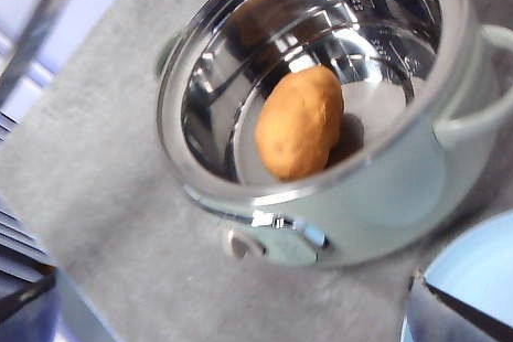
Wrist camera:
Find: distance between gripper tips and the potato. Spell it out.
Two hundred fifty-five millimetres.

